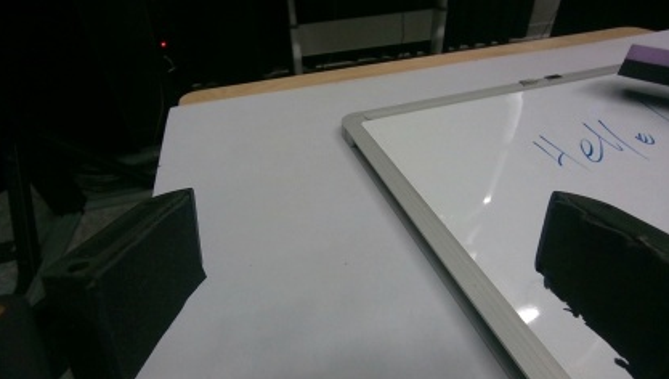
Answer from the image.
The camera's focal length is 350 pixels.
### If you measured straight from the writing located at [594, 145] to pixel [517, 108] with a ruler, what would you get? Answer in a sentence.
The distance is about 7.7 cm.

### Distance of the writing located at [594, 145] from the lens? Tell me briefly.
Estimated at 27.8 cm.

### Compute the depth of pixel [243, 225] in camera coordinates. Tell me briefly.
Looks like 24.1 cm.

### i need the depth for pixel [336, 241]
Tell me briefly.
Depth: 22.3 cm.

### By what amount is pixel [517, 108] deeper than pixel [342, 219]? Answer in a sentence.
It's 9.4 cm farther away.

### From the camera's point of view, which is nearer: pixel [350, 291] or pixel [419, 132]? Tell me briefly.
Pixel [350, 291], I think.

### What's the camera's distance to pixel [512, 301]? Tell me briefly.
Estimated at 17.5 cm.

